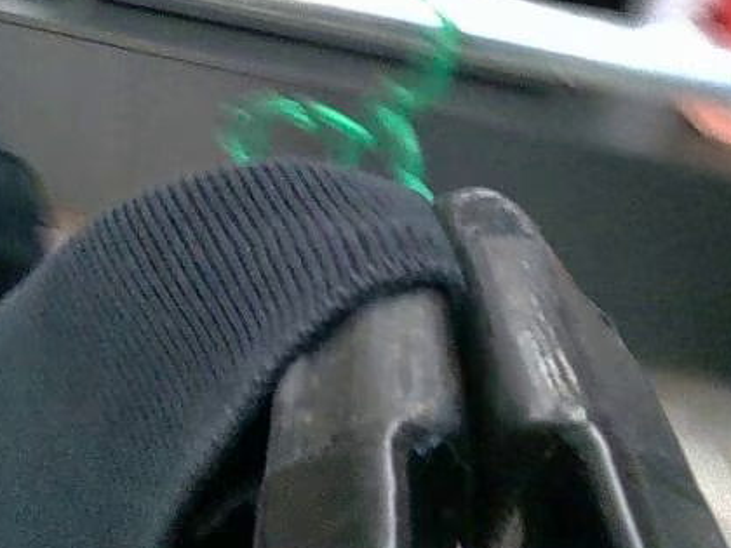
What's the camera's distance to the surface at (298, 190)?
approx. 7 centimetres
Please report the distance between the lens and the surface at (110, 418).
approx. 7 centimetres
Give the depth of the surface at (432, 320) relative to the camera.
approx. 7 centimetres
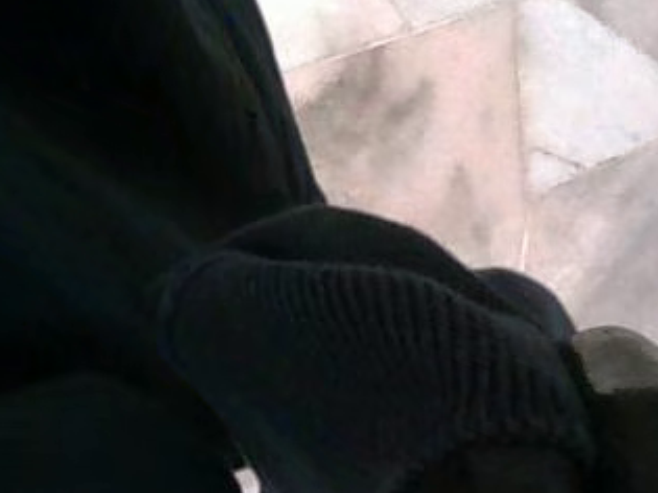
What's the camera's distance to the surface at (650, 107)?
approx. 74 centimetres
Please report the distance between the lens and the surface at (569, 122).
approx. 74 centimetres
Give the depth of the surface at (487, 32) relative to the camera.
approx. 77 centimetres
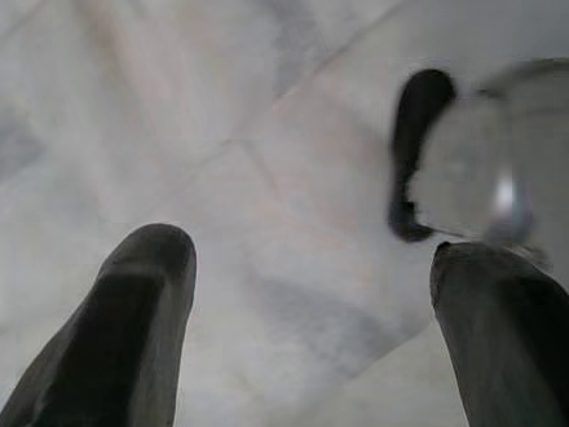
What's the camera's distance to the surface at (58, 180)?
approx. 66 centimetres
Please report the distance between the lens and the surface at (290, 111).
approx. 62 centimetres
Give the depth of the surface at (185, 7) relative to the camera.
approx. 62 centimetres
